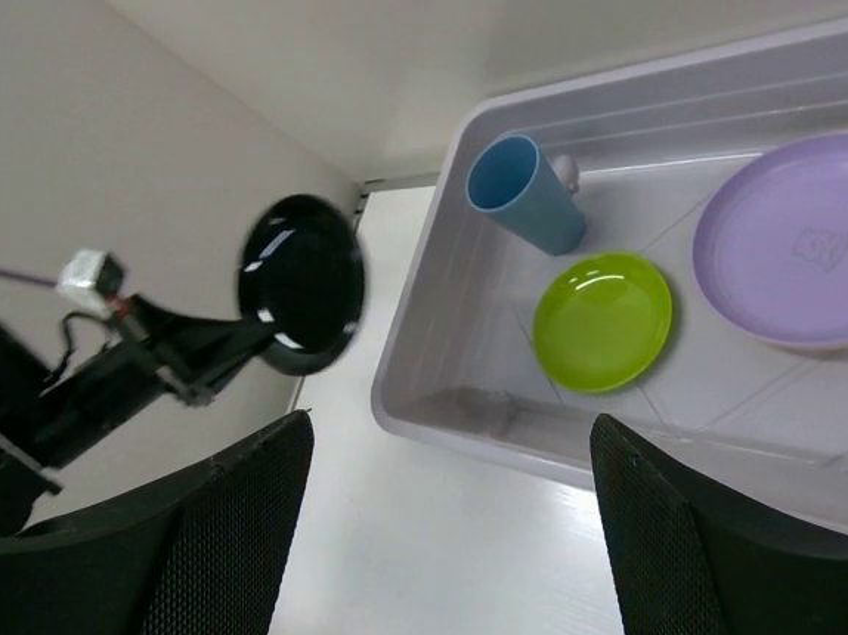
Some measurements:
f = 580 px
left or right to line up w/ the plastic bin at (x=819, y=434)? Right, as far as I can tell.
How far must I push the gripper forward so the fingertips line up with the plastic bin at (x=819, y=434)? Around 16.2 centimetres forward.
